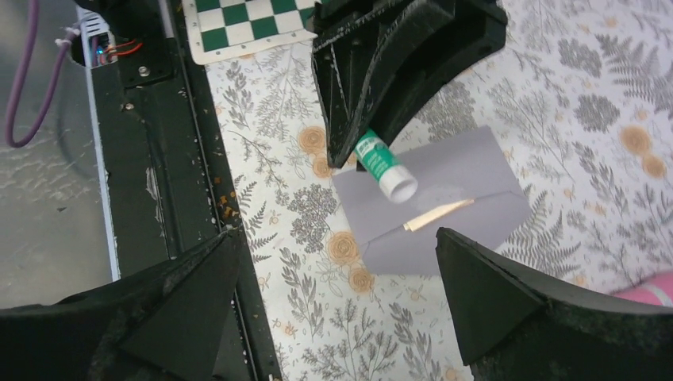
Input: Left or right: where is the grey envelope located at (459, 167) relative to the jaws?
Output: right
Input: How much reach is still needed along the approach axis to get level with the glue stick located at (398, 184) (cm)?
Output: 5
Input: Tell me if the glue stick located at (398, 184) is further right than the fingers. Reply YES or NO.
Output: YES.
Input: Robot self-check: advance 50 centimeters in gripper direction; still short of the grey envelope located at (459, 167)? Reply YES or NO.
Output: NO.
